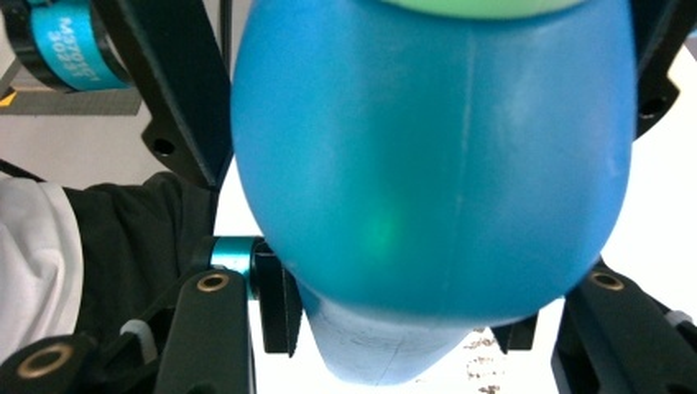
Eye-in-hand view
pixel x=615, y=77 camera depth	42 mm
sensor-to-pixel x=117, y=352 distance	57 mm
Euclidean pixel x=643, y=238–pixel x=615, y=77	386 mm
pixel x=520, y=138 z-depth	40 mm
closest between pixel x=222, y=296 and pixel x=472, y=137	pixel x=472, y=137
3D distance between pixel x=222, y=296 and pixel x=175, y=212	359 mm
